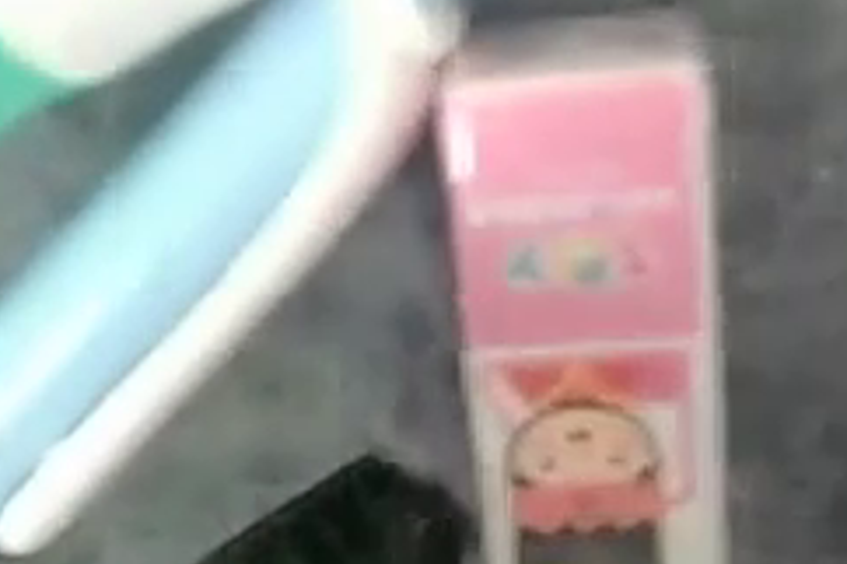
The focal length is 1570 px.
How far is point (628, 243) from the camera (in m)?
0.10
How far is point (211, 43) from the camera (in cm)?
11.2
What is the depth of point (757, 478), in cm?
12.5
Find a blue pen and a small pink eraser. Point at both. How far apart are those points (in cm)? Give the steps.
Blue pen: pixel (138, 299), depth: about 10.7 cm
Small pink eraser: pixel (575, 124), depth: about 10.1 cm
Difference across the image: about 3.2 cm
Depth difference = 10.7 - 10.1 = 0.6 cm
Total distance = sqrt(difference across the image^2 + depth difference^2) = sqrt(3.2^2 + 0.6^2) = 3.3 cm
